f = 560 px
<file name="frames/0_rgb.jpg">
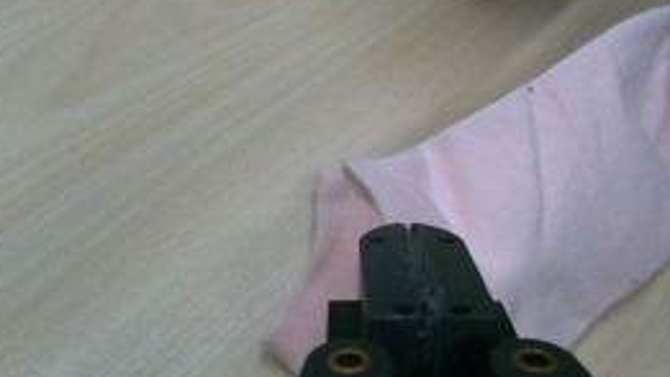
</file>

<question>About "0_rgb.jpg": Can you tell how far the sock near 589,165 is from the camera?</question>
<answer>178 mm</answer>
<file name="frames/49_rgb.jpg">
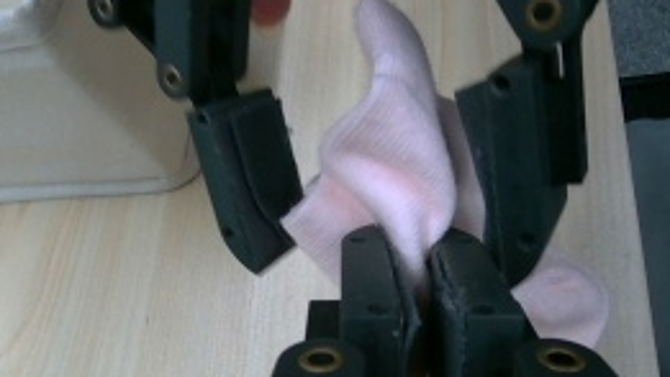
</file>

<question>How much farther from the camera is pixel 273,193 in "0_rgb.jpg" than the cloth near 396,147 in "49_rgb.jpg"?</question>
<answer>95 mm</answer>
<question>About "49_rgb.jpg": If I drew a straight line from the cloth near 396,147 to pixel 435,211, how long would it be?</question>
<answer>13 mm</answer>
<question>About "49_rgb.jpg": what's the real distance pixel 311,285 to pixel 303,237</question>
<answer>111 mm</answer>
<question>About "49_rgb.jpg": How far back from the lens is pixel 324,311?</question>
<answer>90 mm</answer>
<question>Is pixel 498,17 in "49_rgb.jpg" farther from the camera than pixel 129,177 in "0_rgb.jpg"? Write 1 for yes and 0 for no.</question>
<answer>1</answer>
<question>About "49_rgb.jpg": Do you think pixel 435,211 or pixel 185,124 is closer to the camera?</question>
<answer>pixel 435,211</answer>
